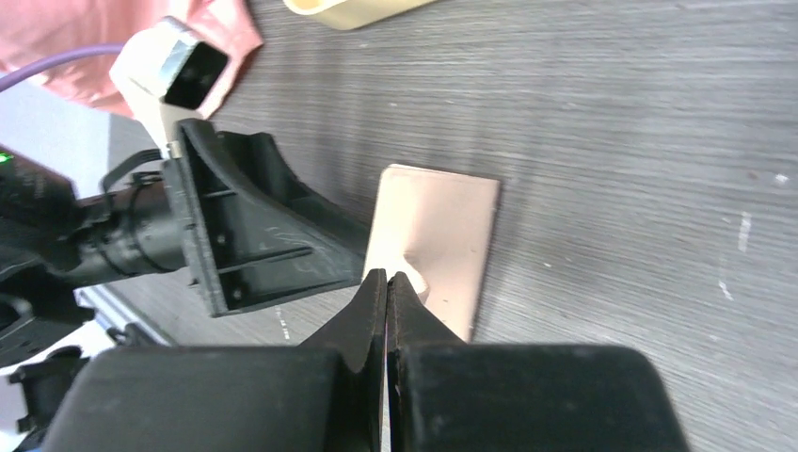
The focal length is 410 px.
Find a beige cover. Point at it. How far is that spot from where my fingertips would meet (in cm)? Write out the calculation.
Where the fingertips would meet: pixel (385, 280), depth ≈ 14.9 cm
Beige cover: pixel (444, 250), depth ≈ 25.2 cm
Forward = object depth − fingertip depth = 25.2 − 14.9 = 10.3 cm
Right of the fingertips ≈ 3.4 cm
Down from the fingertips ≈ -0.6 cm
Straight-line distance = √(forward² + right² + down²) = √(10.3² + 3.4² + (-0.6)²) = 10.9 cm
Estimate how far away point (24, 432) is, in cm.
37.3
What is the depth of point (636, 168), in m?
0.196
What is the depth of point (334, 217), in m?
0.285
